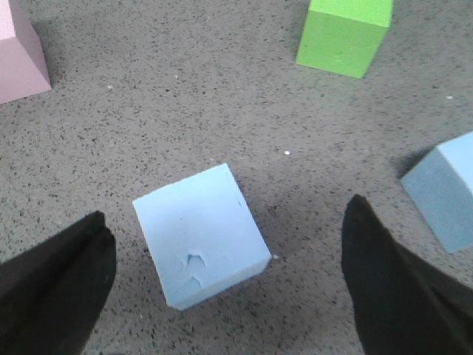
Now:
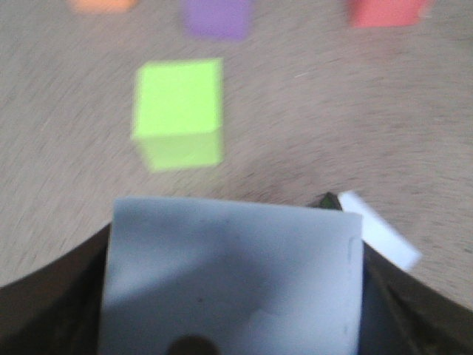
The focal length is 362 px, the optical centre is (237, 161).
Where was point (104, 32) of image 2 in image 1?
out of view
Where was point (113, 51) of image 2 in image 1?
out of view
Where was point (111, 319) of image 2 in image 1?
out of view
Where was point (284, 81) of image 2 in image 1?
[444, 30]
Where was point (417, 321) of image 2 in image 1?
on the gripper
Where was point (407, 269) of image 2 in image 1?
out of view
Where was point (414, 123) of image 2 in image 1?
out of view
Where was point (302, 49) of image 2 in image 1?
[469, 10]
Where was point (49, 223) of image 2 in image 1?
[195, 73]
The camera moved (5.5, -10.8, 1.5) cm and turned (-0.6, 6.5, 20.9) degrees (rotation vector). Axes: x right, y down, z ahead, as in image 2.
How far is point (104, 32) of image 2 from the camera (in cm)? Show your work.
Match in image 1: out of view, so can't triangulate
Estimated depth ~ 37.9 cm
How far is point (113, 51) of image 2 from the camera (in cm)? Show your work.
Match in image 1: out of view, so can't triangulate
Estimated depth ~ 36.9 cm
